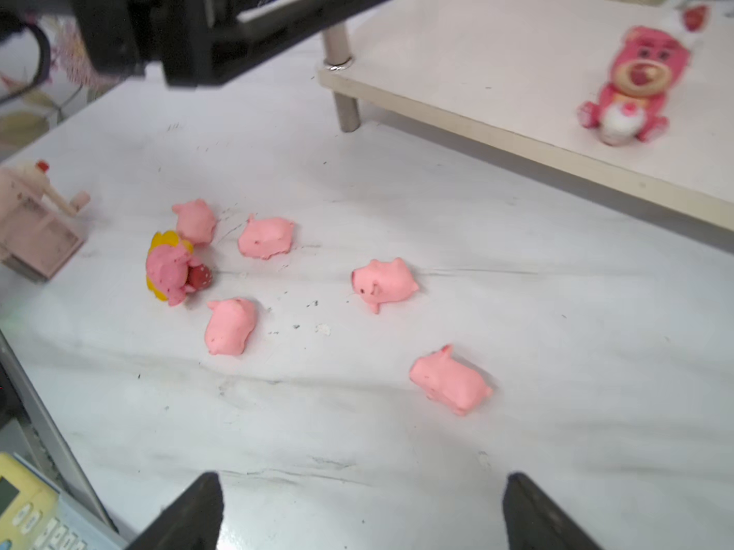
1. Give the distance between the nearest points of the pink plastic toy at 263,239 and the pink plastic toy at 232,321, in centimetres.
About 4 cm.
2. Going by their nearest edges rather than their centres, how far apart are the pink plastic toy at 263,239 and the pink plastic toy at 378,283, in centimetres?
About 8 cm.
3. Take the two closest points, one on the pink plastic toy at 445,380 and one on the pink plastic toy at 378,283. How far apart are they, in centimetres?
About 5 cm.
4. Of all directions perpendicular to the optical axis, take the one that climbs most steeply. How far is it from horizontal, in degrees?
About 35 degrees.
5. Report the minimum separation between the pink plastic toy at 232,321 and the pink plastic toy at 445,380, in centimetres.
About 13 cm.
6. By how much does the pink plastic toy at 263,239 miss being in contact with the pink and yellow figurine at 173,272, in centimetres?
About 3 cm.
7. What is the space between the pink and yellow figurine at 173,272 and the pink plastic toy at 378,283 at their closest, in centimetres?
About 13 cm.
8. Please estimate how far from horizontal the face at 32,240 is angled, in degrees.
About 89 degrees.
